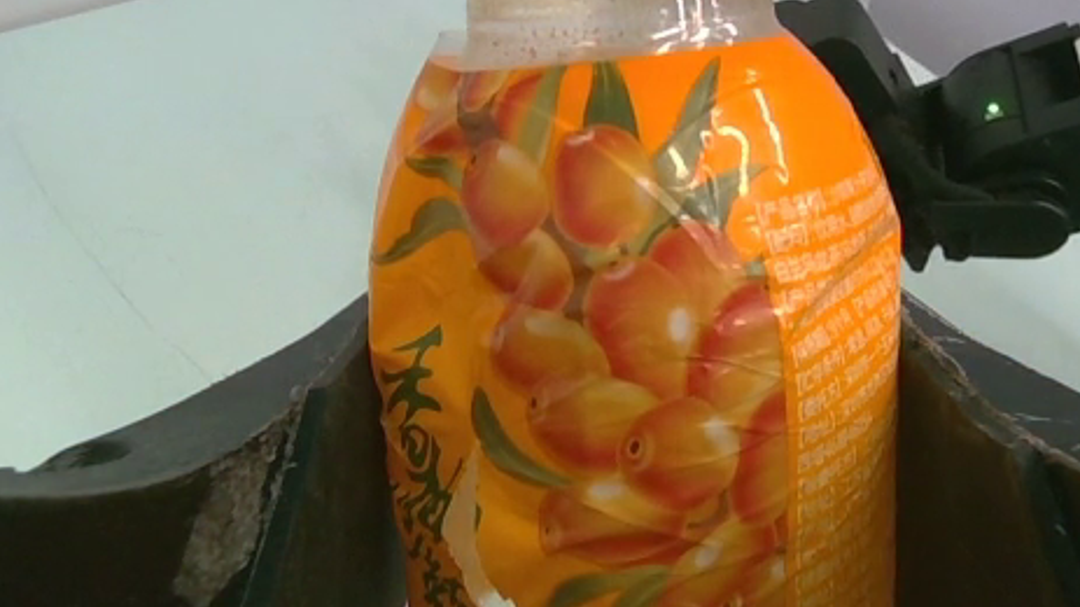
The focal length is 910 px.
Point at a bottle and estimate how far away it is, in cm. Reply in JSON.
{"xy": [640, 236], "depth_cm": 8.6}
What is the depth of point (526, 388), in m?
0.09
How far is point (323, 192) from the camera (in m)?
0.59
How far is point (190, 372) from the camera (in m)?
0.48
